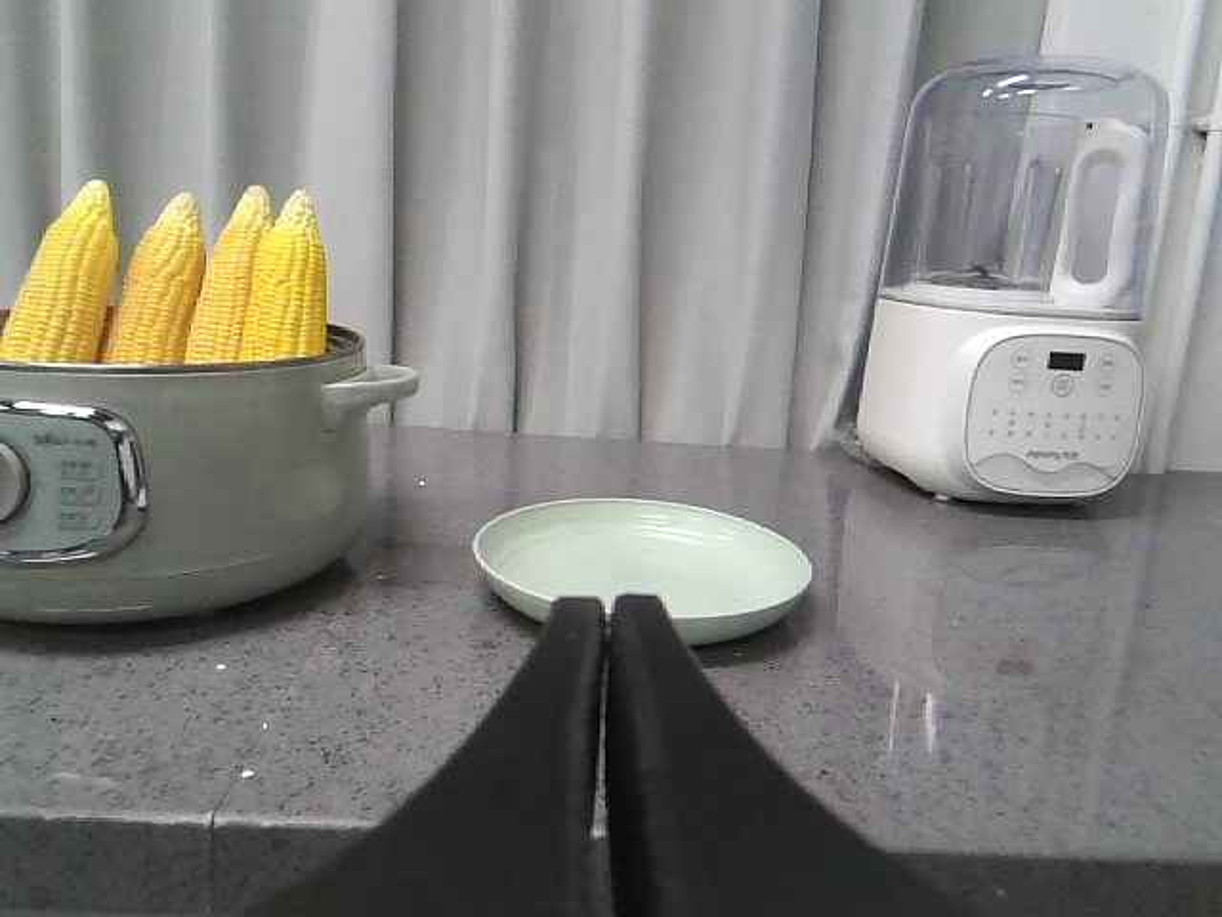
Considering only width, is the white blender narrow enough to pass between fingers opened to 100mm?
no

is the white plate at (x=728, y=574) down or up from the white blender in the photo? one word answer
down

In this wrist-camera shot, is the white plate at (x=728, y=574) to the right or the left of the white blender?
left

